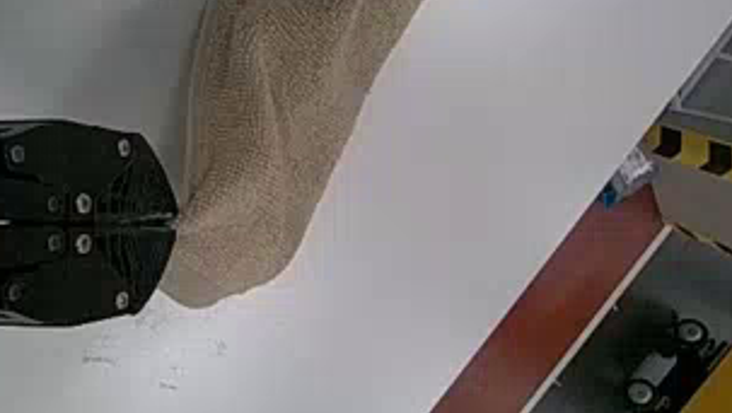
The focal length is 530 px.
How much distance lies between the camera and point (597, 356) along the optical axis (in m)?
3.04

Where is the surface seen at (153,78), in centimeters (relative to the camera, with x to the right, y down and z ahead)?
(-9.2, -5.5, 22.5)

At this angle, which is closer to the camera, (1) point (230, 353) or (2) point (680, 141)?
(1) point (230, 353)

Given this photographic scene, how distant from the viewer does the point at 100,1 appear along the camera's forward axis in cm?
20.2

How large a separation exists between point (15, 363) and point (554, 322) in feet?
8.33

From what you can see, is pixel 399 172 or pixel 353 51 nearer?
pixel 353 51

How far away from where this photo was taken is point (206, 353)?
0.30 metres

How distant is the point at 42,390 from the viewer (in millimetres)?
253

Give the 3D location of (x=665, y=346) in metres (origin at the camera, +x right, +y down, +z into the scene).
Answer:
(2.143, 1.007, 3.773)

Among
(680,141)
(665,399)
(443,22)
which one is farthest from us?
(665,399)

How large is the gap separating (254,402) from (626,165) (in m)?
1.99

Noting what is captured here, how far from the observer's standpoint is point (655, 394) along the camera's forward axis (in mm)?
3491

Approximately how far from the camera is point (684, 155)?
2.06 meters

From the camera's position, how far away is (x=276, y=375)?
0.35 metres

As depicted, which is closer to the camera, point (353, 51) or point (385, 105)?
point (353, 51)

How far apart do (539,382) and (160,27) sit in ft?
9.30

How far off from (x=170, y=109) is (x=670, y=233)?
10.461 ft

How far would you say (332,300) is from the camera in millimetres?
348

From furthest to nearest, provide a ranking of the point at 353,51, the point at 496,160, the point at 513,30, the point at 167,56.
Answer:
the point at 496,160 > the point at 513,30 > the point at 353,51 > the point at 167,56

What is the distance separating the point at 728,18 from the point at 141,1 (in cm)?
53.0

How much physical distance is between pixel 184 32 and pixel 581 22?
28.4 centimetres

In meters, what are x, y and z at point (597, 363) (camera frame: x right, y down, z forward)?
(1.361, 0.926, 3.090)

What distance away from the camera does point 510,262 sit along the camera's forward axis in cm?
45.7
